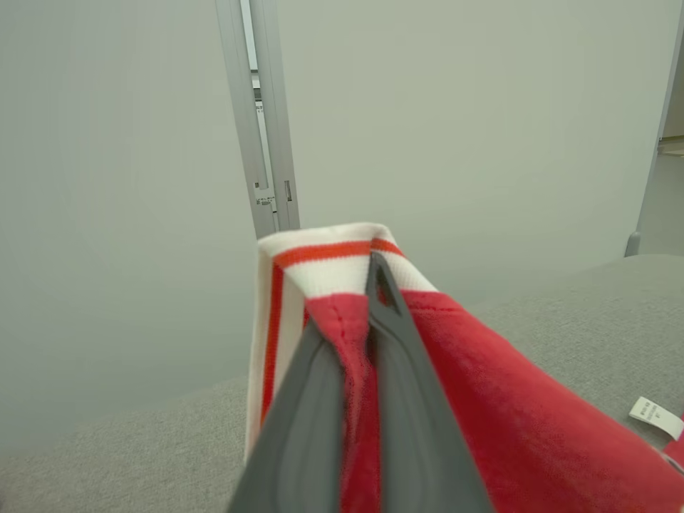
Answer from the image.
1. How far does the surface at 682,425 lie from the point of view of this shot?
24.1 centimeters
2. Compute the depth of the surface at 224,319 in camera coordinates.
60.8 centimeters
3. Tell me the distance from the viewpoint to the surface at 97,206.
48.5 centimeters
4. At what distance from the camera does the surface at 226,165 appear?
52.2 centimeters
